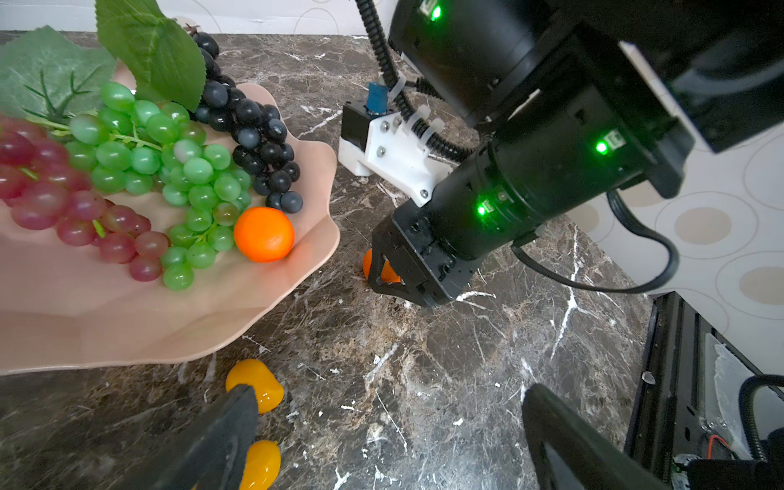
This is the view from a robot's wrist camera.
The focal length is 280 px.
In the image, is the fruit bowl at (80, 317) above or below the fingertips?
Above.
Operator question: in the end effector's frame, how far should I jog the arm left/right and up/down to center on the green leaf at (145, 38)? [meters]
0.169 m left; 0.123 m up.
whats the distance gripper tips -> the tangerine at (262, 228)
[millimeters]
About 162 mm.
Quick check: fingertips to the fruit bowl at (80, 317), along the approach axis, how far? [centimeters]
About 7.0 cm.
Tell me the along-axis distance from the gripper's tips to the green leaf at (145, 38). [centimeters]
About 17.5 cm.
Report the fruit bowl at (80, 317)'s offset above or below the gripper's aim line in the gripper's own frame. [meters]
0.023 m down.
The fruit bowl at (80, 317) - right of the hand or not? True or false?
False.
